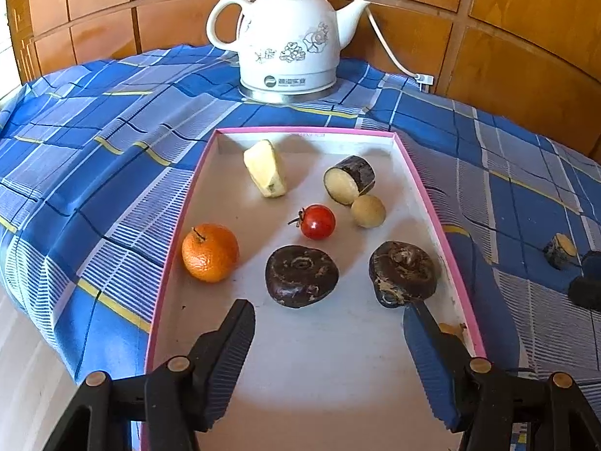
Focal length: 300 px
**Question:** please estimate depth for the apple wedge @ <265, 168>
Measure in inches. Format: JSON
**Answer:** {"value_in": 9.3}

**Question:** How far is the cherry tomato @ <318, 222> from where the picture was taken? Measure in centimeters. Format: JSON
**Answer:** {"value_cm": 21.4}

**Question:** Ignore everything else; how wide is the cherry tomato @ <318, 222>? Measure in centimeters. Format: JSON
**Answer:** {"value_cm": 2.9}

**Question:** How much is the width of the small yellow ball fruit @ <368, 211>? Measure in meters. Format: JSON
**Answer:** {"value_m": 0.027}

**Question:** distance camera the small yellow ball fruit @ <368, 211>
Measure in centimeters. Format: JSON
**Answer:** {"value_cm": 22.7}

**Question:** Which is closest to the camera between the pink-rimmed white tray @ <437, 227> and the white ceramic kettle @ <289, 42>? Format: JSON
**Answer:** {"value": "pink-rimmed white tray"}

